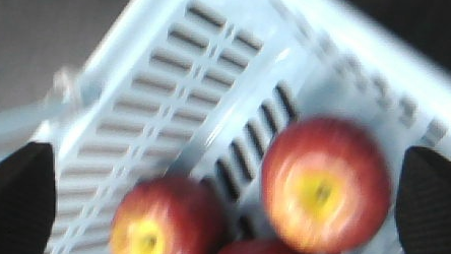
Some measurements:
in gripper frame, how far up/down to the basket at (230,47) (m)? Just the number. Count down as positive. 0.035
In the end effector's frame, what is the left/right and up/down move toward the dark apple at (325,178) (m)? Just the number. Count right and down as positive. 0.054, 0.099
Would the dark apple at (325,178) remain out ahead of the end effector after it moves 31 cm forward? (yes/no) no
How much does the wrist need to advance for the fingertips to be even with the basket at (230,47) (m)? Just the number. 0.188
